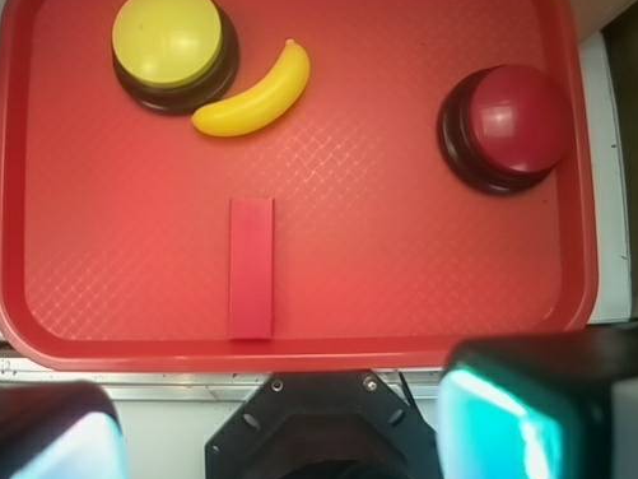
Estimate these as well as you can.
**Looking at this photo, what's the depth of the surface at x=312, y=166?
1) 110 millimeters 2) 182 millimeters 3) 494 millimeters 4) 300 millimeters**
4)

**depth from camera for the surface at x=484, y=302
1) 558 millimeters 2) 1909 millimeters 3) 1032 millimeters 4) 301 millimeters**
4)

**Work out how far the surface at x=605, y=302 is from the camera's viewpoint.
1) 223 millimeters 2) 151 millimeters 3) 486 millimeters 4) 329 millimeters**
4)

**Estimate how far from the lens the surface at x=158, y=285 is.
1) 573 millimeters 2) 281 millimeters**
2)

